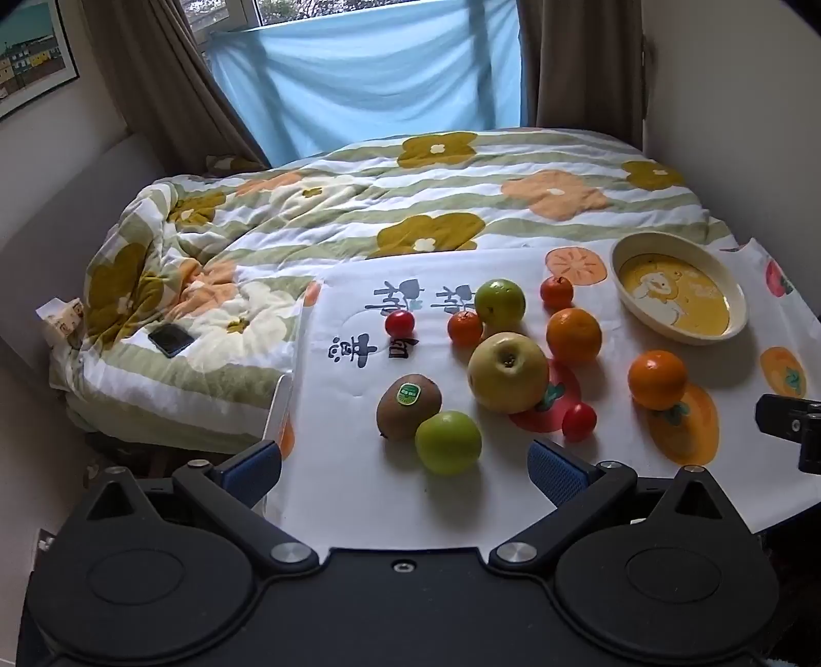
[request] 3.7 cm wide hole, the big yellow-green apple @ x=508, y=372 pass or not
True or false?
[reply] False.
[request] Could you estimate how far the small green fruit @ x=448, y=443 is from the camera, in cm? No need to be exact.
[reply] Approximately 29 cm.
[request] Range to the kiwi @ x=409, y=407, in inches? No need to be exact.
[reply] Approximately 13 in.
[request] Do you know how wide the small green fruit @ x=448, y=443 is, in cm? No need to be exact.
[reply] Approximately 5 cm.
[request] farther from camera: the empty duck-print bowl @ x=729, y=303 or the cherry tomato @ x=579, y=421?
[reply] The empty duck-print bowl.
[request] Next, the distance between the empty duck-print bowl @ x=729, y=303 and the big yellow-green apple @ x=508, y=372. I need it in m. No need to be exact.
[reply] Approximately 0.34 m.
